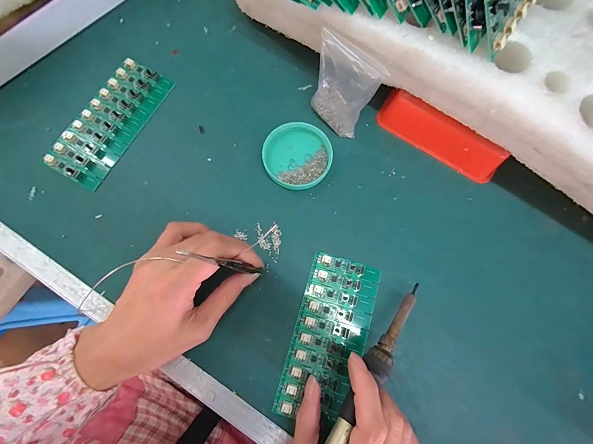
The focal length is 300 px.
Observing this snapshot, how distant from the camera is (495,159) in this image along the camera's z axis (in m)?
0.278

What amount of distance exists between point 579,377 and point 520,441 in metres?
0.078

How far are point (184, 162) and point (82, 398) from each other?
20.7 centimetres

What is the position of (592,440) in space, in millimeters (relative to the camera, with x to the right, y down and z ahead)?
(251, 185, 257)

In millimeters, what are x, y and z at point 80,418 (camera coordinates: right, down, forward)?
(-154, 140, 216)

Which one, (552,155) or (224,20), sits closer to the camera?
(552,155)

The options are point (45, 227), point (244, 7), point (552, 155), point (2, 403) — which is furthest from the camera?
point (244, 7)

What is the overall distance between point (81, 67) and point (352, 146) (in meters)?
0.294

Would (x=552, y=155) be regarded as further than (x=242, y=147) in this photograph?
No

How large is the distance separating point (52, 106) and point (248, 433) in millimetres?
359

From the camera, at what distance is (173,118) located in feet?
1.020

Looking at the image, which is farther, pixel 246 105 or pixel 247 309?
pixel 246 105

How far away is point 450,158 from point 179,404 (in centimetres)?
41.4

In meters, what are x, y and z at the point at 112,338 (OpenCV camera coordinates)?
(-0.129, 0.082, 0.213)

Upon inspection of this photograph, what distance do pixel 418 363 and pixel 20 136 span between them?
43.3cm

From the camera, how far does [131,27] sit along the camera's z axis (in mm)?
334

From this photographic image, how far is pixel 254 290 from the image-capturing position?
275 millimetres

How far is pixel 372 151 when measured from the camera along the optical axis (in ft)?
1.019

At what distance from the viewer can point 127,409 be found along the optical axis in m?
0.372

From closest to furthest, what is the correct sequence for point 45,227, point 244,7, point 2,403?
point 2,403 → point 45,227 → point 244,7

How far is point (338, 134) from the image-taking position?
1.021 feet

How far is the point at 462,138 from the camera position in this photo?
0.280 m

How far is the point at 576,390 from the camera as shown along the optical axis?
0.263 meters
